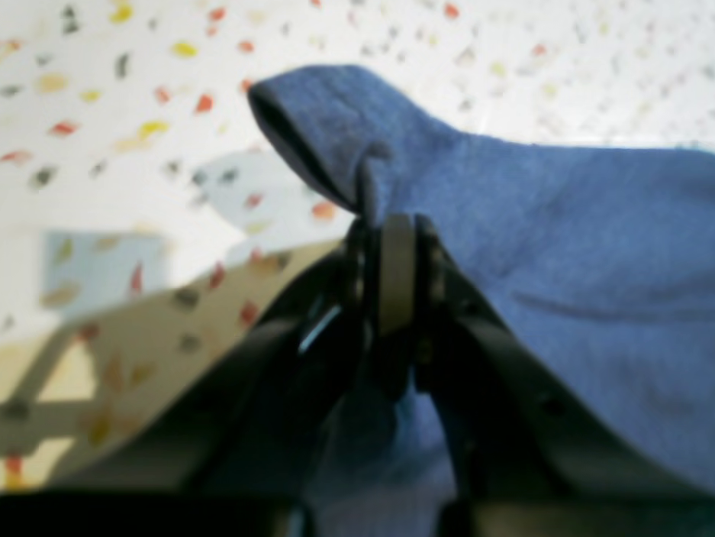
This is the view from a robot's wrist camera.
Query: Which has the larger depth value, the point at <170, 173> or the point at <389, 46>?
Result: The point at <389, 46>.
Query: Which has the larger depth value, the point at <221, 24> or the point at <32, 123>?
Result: The point at <221, 24>.
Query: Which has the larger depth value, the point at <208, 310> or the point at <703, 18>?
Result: The point at <703, 18>.
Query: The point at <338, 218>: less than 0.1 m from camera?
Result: No.
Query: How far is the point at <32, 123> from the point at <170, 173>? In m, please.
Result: 0.066 m.
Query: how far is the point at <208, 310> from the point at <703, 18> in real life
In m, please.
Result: 0.455 m.
